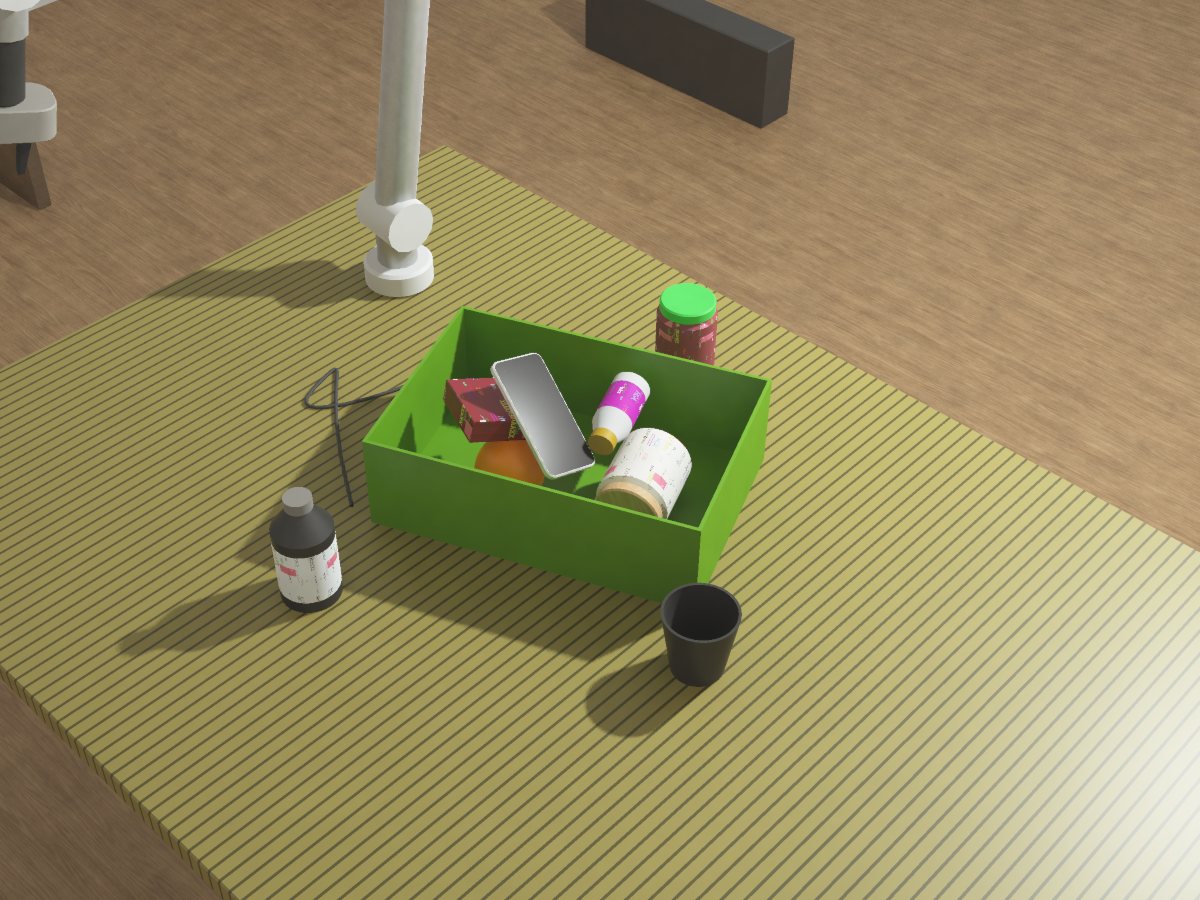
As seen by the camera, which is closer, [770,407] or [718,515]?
[718,515]

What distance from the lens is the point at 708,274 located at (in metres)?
3.666

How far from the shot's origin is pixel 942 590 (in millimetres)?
1728

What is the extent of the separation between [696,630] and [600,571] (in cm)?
12.9

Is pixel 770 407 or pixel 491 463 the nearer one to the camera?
pixel 491 463

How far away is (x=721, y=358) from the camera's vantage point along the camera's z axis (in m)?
2.024

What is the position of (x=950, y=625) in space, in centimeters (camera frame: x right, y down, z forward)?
(36.8, 18.4, 169.1)

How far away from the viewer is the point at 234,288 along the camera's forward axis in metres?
2.125

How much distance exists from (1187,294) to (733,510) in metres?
2.235

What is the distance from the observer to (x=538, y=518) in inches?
66.75

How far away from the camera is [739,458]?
1.729 m

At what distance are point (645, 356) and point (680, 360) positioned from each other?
4.2cm

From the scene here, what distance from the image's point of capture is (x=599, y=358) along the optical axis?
187.0 centimetres

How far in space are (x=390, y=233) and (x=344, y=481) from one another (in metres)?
0.368

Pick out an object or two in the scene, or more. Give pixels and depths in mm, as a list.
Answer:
- bottle (305, 553): 1637 mm

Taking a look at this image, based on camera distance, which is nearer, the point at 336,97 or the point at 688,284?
the point at 688,284

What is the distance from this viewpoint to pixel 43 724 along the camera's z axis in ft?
8.803

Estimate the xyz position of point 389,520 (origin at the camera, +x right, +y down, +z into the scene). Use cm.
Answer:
(-23.3, 7.8, 178.5)
